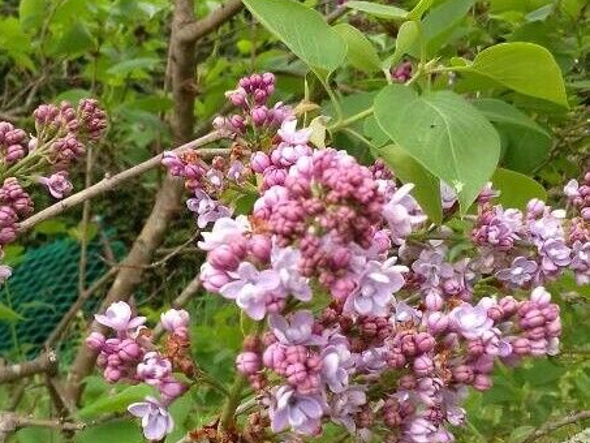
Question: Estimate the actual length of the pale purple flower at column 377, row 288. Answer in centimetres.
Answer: 3 centimetres

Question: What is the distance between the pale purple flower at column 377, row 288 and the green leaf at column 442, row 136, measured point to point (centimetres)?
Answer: 13 centimetres

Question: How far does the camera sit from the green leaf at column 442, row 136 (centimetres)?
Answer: 74 centimetres

